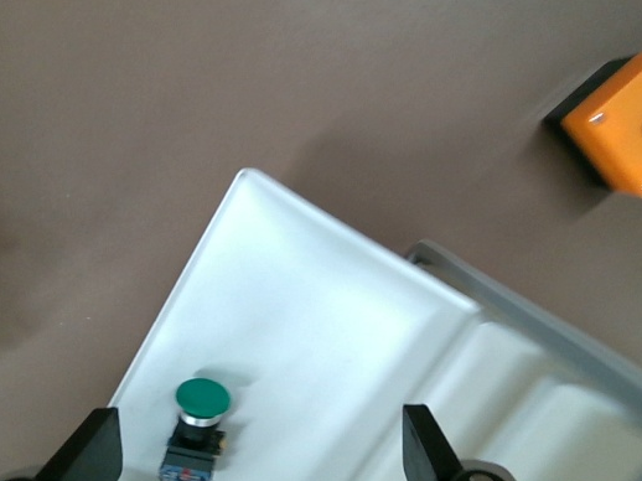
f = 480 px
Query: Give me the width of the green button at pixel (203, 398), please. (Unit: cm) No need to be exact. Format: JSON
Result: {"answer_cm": 4}
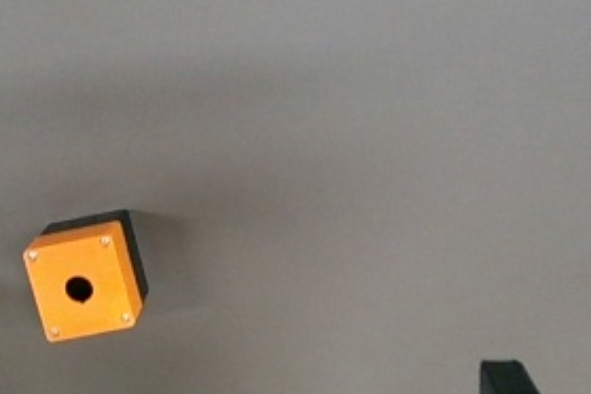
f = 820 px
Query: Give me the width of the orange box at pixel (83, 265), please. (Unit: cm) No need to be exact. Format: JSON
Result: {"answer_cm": 9}
